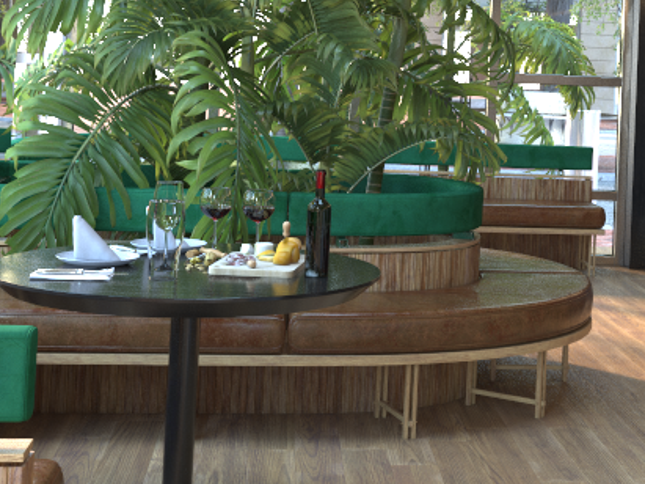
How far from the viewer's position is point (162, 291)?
3700mm

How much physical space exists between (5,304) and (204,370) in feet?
2.77

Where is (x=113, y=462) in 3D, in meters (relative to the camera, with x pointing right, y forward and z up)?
(-0.67, 4.92, -0.71)

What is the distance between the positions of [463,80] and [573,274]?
3803 mm

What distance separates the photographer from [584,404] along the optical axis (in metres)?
5.81

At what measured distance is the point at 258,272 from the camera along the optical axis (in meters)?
3.98

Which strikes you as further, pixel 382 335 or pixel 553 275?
pixel 553 275

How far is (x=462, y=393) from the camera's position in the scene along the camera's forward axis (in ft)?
19.4

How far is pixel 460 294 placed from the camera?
18.1ft

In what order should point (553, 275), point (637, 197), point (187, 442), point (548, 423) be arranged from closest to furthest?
point (187, 442), point (548, 423), point (553, 275), point (637, 197)

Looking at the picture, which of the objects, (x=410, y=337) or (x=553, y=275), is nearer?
(x=410, y=337)

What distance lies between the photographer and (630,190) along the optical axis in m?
9.77

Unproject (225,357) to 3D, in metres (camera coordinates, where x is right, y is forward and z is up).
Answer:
(-0.33, 5.07, -0.39)

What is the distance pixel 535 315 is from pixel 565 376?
3.10 feet

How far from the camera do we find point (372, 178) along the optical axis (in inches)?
251

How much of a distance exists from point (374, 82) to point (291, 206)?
0.58 m

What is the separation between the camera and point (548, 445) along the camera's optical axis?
204 inches

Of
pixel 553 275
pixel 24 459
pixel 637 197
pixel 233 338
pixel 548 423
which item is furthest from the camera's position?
pixel 637 197

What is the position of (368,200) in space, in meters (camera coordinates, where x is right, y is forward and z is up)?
(0.18, 5.53, 0.16)

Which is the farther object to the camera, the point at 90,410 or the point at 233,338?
the point at 90,410

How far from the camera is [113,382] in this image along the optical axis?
5.57m

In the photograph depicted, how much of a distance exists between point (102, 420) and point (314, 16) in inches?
74.3

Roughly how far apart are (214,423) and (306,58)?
4.94ft
